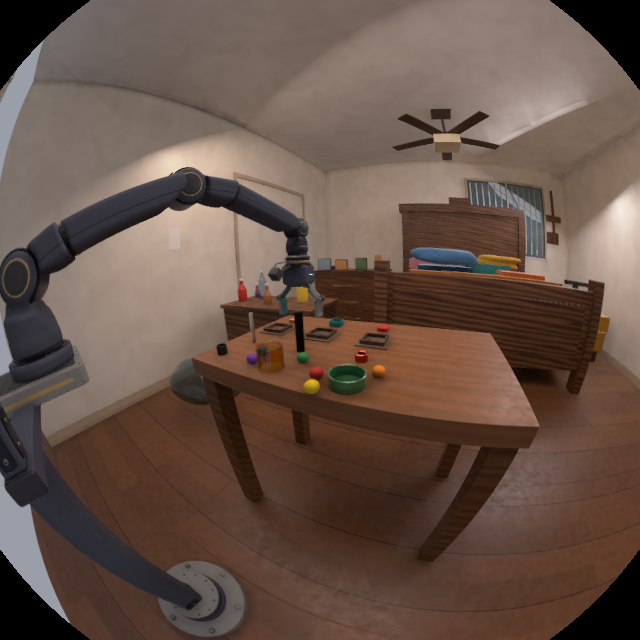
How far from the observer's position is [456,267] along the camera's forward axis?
2118 mm

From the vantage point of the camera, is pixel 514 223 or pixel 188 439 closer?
pixel 188 439

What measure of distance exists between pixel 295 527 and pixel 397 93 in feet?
11.902

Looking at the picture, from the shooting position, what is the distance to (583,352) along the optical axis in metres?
1.137

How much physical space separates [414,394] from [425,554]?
29.39 inches

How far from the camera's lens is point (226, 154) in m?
2.233

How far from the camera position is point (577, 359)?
1.198 metres

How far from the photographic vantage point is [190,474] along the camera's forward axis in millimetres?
1016

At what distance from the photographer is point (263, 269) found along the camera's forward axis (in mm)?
3176

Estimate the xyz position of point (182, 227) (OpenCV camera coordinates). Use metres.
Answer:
(-1.368, -0.920, 1.964)

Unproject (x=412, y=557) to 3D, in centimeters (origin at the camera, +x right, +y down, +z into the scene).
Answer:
(37.5, 96.2, 55.9)

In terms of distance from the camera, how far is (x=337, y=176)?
4388 millimetres

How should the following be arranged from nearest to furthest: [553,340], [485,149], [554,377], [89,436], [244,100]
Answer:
[89,436] → [553,340] → [554,377] → [244,100] → [485,149]

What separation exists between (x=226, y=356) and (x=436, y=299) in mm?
1639

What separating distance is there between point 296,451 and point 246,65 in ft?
10.178

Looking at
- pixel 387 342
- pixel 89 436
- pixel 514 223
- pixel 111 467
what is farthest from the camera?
pixel 514 223

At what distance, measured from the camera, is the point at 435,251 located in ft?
6.562

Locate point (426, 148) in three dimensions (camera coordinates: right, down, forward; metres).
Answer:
(1.779, -2.864, 2.957)

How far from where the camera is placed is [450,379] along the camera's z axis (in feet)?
1.681

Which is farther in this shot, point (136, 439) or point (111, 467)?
point (136, 439)

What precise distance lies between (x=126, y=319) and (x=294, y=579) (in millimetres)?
2127

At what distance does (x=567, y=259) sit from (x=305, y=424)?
5306mm

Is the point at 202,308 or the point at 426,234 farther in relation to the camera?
the point at 426,234
